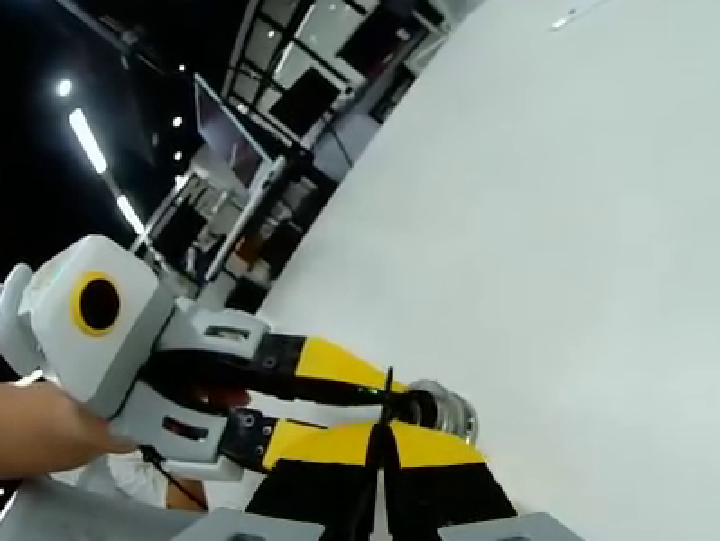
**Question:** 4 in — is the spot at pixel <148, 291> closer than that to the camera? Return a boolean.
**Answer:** False

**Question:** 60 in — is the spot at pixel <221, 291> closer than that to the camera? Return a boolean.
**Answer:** False

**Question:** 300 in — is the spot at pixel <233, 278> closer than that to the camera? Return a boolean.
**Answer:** True

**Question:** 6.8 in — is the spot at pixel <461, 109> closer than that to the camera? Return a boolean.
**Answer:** False

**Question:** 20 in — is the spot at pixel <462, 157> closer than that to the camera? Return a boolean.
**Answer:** True

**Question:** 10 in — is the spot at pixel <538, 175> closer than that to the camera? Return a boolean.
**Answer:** True

